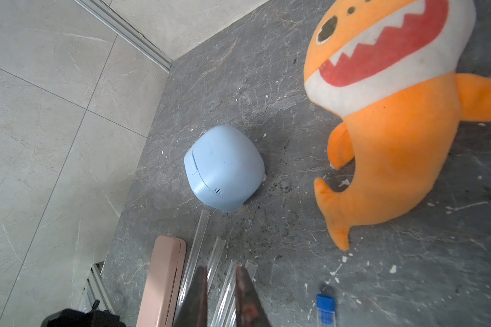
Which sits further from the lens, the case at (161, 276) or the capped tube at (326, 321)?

case

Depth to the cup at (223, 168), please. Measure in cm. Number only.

22.7

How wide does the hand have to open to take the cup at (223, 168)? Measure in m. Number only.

0.096

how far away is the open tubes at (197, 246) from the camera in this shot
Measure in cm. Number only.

33.8

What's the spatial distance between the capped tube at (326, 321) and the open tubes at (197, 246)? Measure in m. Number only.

0.211

